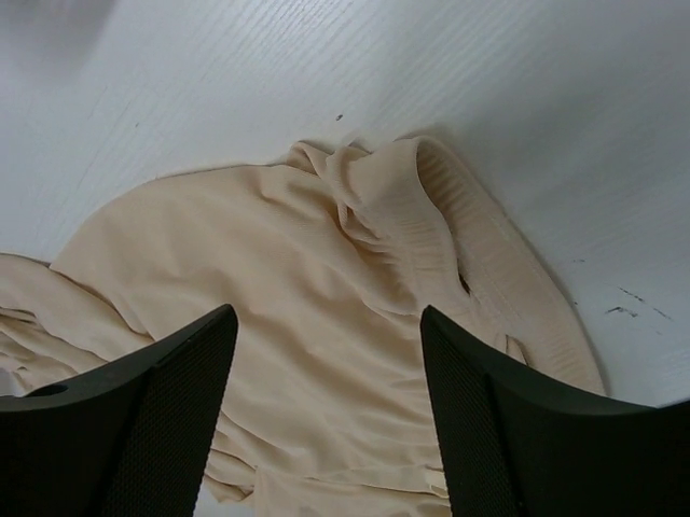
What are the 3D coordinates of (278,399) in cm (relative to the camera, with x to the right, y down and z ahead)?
(-5.7, 11.4, 35.9)

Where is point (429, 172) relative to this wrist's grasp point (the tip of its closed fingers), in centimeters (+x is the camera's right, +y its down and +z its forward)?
(4.6, -5.9, 4.7)

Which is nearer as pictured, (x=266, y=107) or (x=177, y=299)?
(x=266, y=107)

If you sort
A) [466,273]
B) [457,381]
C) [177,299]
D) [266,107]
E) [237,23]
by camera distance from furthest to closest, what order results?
[177,299], [466,273], [266,107], [237,23], [457,381]

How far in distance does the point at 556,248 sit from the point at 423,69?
0.11 metres

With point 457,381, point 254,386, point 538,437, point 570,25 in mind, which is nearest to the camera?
point 538,437

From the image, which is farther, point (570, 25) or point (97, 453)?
point (570, 25)

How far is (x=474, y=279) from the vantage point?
0.23 meters

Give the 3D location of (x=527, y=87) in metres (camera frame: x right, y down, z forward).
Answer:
(0.075, -0.073, 0.172)

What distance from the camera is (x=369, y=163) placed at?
197 millimetres

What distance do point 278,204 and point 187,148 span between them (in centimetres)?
6.0

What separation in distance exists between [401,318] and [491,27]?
158 mm

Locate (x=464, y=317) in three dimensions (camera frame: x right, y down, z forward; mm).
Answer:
(71, 31, 253)

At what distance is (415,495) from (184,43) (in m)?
0.41

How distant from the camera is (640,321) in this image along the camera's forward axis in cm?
22.2

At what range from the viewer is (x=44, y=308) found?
380 millimetres

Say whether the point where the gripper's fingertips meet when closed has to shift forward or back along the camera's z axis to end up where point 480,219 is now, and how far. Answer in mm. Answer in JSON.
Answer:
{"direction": "forward", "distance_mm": 62}

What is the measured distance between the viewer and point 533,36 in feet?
0.53

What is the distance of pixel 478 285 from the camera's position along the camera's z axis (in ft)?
0.78

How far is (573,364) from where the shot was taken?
0.828ft

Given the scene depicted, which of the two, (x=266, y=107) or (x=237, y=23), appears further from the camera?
(x=266, y=107)

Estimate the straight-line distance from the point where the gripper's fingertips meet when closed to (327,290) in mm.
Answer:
119

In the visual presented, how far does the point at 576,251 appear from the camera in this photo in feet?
0.69

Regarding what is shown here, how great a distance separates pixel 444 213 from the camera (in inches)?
8.40

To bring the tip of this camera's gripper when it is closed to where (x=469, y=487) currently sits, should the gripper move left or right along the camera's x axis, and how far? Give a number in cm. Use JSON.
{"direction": "right", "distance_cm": 3.4}

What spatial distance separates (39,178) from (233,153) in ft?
0.51

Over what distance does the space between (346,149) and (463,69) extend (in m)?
0.06
